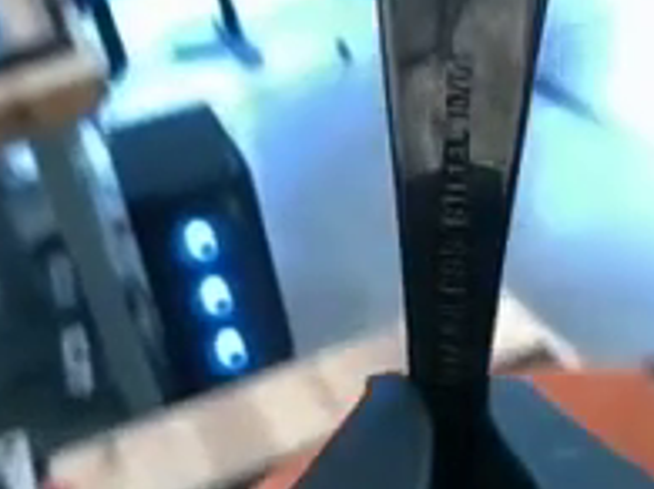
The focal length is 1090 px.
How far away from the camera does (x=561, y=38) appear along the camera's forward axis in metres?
3.720

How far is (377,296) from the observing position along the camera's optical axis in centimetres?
250.1

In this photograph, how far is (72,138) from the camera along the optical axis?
150.2 cm

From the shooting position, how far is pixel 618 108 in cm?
310.3

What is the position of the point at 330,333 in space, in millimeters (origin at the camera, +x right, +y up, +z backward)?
(9, -195, -2416)

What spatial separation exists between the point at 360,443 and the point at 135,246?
6.431ft

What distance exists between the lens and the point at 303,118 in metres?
3.659

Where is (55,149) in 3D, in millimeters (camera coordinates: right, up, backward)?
(-366, 129, -1495)

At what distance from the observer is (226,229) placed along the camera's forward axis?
2.044 m

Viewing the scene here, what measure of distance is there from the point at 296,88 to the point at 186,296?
6.408 feet

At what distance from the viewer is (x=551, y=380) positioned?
0.459m

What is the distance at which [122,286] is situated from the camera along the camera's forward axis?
1.612 metres

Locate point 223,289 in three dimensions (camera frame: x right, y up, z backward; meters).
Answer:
(-0.195, -0.085, -2.091)

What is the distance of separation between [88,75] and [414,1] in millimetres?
1428

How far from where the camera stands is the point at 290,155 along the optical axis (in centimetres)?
338.3

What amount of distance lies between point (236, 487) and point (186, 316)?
59.32 inches
